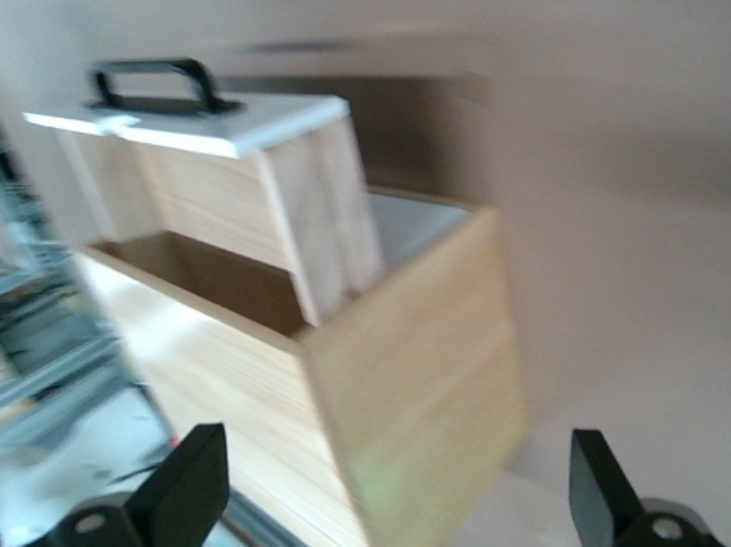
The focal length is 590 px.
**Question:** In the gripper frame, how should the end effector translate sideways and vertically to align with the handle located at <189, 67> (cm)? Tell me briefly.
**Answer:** You'd move 14.4cm left and 13.5cm up.

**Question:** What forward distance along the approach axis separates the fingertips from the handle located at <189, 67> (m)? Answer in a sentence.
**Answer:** Along where the gripper points, the separation between its tips and the handle located at <189, 67> is 0.213m.

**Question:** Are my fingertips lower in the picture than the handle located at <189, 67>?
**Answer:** Yes.

